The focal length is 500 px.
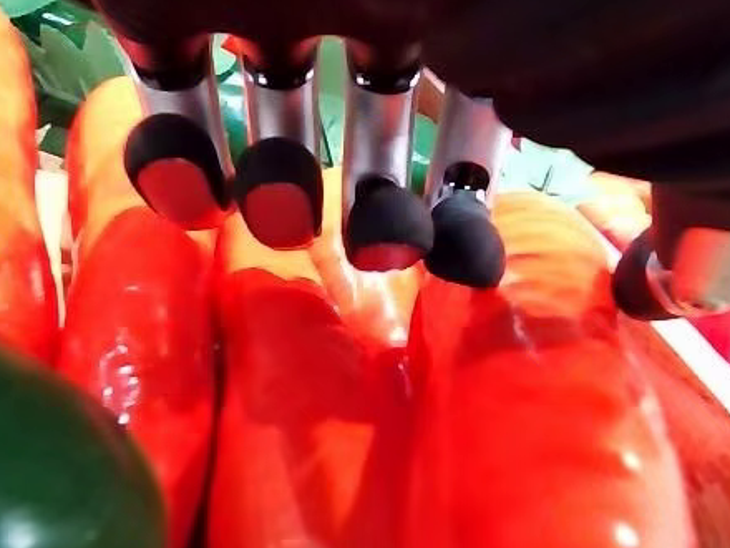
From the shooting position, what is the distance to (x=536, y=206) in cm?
12.8

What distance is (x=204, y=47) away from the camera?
0.085m

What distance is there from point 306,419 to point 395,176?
0.053 meters

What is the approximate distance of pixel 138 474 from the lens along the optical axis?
68mm

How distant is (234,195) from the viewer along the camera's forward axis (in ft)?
0.316

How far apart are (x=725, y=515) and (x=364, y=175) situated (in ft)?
0.416

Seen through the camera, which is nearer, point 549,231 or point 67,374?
point 67,374

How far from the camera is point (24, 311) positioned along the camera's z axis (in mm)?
106

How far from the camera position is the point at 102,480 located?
61 millimetres

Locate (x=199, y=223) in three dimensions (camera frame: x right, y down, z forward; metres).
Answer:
(-0.033, -0.010, 0.100)

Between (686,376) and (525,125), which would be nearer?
(525,125)

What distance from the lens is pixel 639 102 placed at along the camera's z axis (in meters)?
0.058

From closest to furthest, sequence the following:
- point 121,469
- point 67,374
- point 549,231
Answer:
point 121,469, point 67,374, point 549,231

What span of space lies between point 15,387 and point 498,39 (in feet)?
0.231

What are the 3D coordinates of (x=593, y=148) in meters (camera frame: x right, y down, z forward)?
(0.029, -0.016, 0.067)

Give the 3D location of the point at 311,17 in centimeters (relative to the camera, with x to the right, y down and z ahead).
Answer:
(-0.7, -3.4, 7.0)

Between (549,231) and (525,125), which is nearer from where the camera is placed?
(525,125)

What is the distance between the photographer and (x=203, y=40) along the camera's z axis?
3.21 inches

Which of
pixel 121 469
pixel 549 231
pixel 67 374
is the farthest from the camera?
pixel 549 231

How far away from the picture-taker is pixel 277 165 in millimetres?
97

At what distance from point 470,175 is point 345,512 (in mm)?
74

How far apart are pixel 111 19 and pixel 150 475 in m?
0.065
